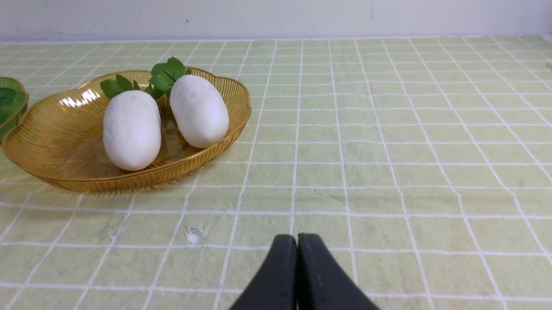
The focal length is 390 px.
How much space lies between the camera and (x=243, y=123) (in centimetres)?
41.6

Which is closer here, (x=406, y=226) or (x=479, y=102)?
(x=406, y=226)

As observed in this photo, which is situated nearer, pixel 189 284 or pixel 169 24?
pixel 189 284

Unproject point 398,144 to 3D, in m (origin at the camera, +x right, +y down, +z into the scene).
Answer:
(0.128, -0.020, 0.441)

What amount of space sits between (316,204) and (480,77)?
372 millimetres

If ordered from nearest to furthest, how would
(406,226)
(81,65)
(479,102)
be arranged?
1. (406,226)
2. (479,102)
3. (81,65)

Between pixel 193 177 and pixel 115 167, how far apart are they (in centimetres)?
8.7

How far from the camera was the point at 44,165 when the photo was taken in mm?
403

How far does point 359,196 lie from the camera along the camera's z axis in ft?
1.215

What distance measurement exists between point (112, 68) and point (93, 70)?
0.100 ft

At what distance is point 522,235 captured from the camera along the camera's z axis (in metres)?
0.322

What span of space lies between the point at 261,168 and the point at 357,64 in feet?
1.045

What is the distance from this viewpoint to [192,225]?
34.4 centimetres

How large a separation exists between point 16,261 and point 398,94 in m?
0.473

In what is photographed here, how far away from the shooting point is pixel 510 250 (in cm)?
31.0

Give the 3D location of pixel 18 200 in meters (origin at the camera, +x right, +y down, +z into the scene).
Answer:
(-0.259, 0.038, 0.382)

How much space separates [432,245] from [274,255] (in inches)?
9.95

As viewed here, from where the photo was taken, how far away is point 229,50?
722 millimetres

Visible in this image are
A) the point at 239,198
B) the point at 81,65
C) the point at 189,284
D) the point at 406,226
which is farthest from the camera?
the point at 81,65

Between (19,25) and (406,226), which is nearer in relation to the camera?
(406,226)

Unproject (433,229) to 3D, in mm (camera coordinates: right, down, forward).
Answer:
(126, 57, 331)

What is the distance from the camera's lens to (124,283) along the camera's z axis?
0.976ft

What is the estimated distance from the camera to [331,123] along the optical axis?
48.7 centimetres
